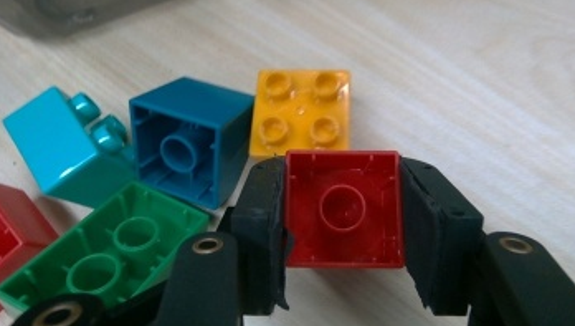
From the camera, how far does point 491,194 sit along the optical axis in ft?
0.39

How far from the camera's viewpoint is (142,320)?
6.5 centimetres

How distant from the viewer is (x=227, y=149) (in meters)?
0.11

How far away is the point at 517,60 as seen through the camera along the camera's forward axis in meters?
0.13

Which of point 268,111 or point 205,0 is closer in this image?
point 268,111

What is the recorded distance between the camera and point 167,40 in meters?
0.16

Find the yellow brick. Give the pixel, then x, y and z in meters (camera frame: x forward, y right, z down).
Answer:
[304, 113], at (0.116, 0.006, -0.016)

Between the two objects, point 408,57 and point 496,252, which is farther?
point 408,57

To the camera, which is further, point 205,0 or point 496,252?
point 205,0

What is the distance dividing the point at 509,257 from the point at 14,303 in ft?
0.37

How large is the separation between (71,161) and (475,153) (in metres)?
0.13

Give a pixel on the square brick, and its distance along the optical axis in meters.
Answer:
(341,209), 0.093 meters

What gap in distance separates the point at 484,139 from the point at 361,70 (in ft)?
0.17

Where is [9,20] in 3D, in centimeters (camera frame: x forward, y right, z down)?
(14.4, -10.7, -5.5)

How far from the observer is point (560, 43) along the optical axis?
13.4cm

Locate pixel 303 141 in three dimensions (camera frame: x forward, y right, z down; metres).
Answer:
(0.101, 0.005, -0.006)

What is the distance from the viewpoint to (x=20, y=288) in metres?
0.10

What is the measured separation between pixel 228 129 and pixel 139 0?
0.287 feet

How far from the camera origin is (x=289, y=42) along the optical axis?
149 millimetres
